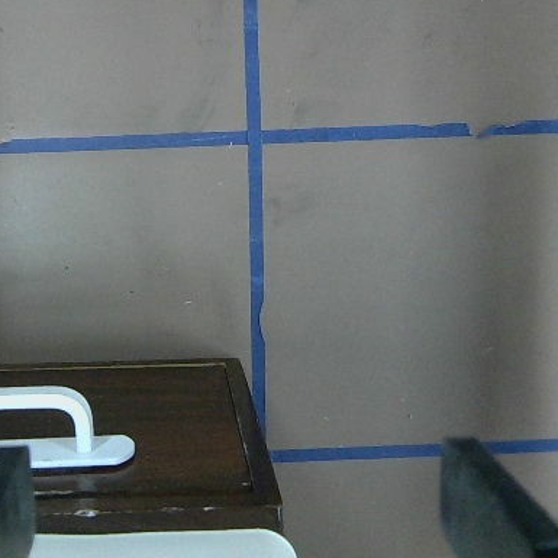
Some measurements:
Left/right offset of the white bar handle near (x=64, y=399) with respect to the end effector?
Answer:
74 mm to the left
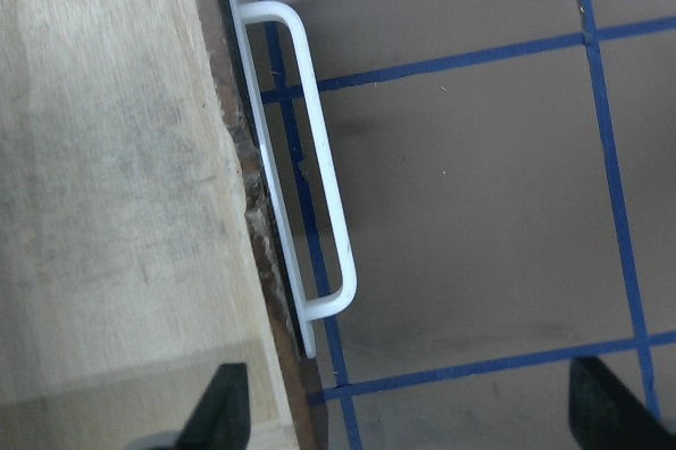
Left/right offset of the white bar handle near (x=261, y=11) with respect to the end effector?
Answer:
66 mm to the left
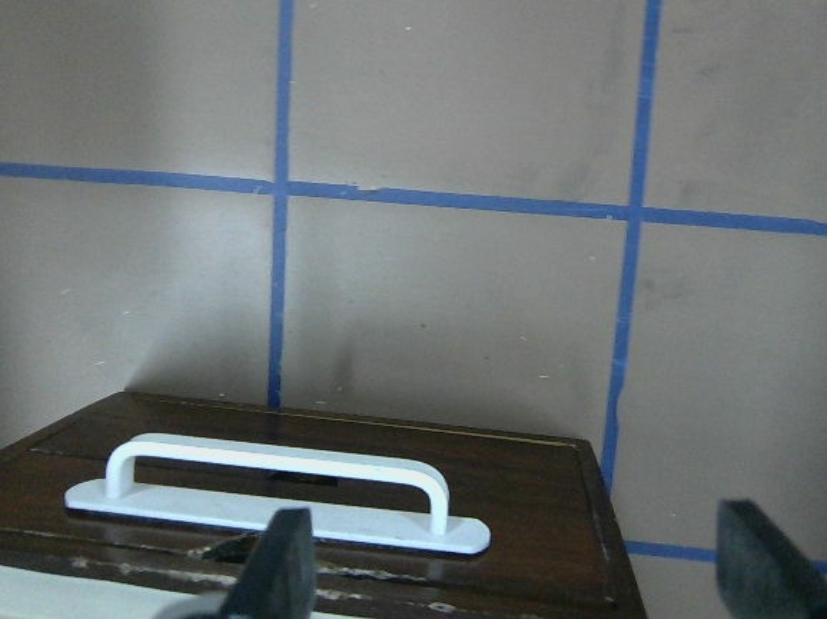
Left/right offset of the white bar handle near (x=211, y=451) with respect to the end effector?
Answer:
133 mm to the left
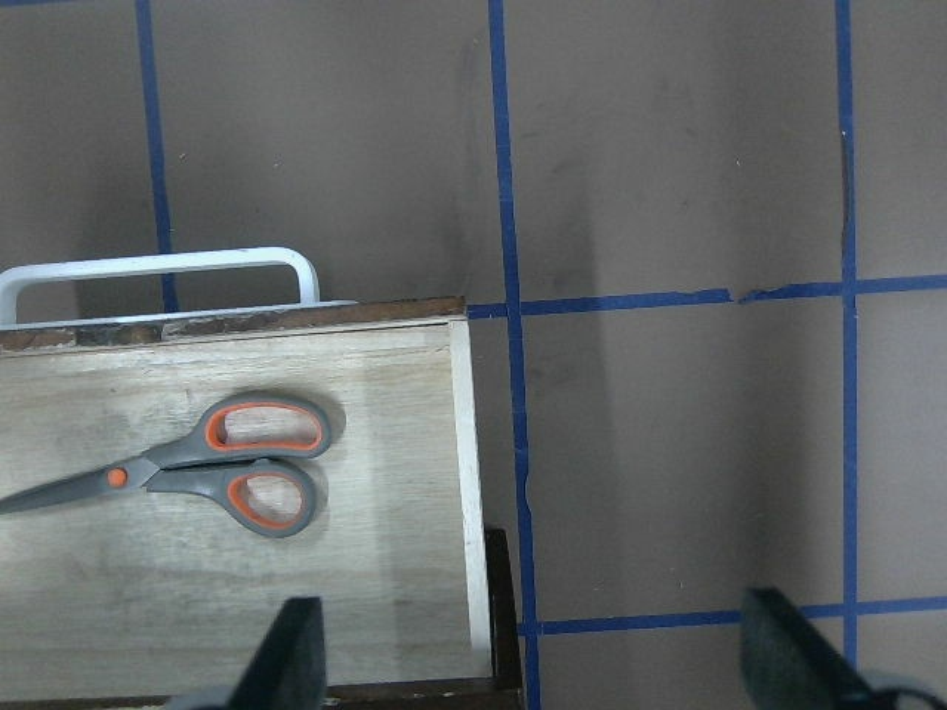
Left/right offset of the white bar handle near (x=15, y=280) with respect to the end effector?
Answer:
247 mm to the left
